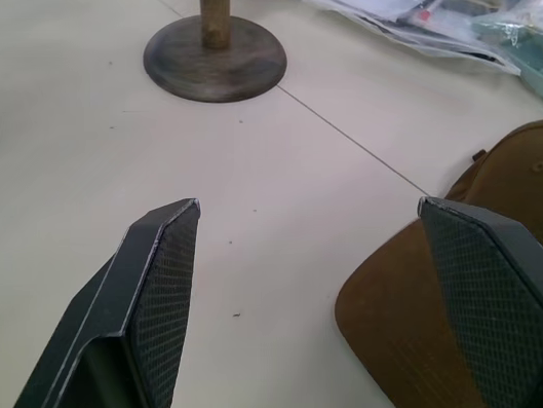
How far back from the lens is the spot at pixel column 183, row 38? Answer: 413 millimetres.
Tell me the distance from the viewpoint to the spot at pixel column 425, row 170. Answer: 349 millimetres.
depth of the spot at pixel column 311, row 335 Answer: 255 millimetres.
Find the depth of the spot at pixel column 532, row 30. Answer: 418 millimetres.
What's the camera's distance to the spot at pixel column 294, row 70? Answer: 418 millimetres.
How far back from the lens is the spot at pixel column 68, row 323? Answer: 60 millimetres.
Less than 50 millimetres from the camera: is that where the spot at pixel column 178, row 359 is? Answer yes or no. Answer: No.
